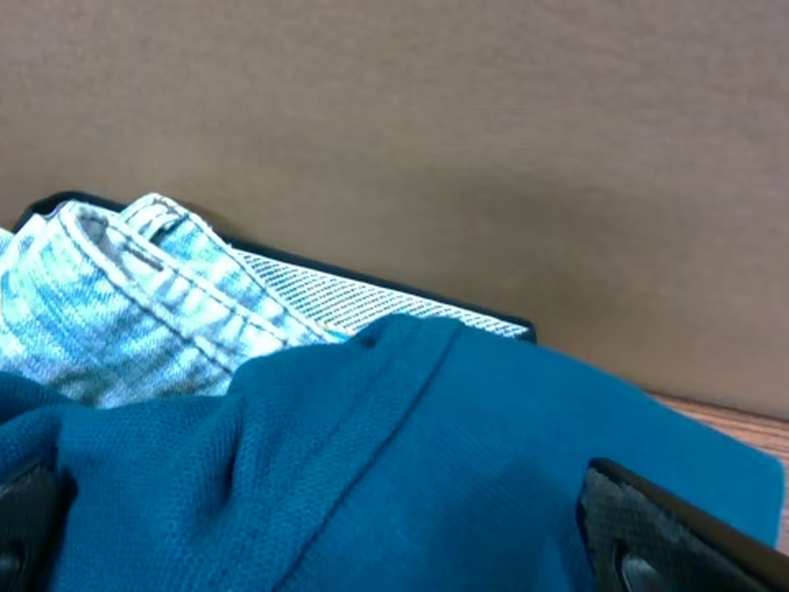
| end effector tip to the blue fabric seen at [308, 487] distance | 0.6 centimetres |
